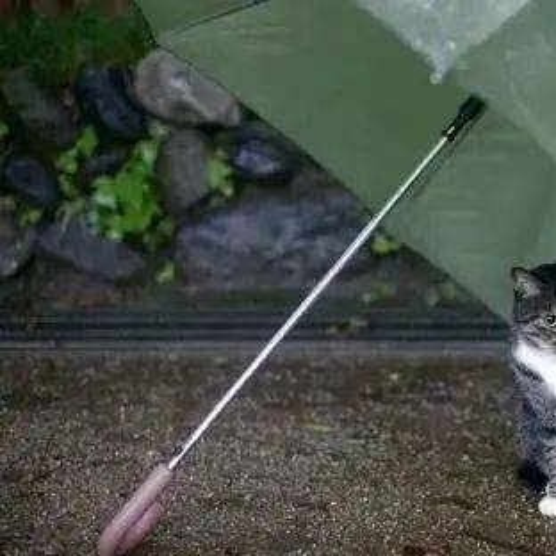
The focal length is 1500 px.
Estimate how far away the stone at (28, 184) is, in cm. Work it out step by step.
Opposite edges: (7, 162), (59, 200)
Actual span ≈ 24.3 cm
Apparent span = √((59 - 7)² + (200 - 162)²) = 64 px
Depth = focal length · actual span / apparent span = 1500 · 24.3 / 64 = 569.5 cm
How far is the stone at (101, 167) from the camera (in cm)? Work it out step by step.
Opposite edges: (80, 176), (130, 150)
Actual span ≈ 21.0 cm
Apparent span = √((130 - 80)² + (176 - 150)²) = 56 px
Depth = focal length · actual span / apparent span = 1500 · 21.0 / 56 = 562.5 cm
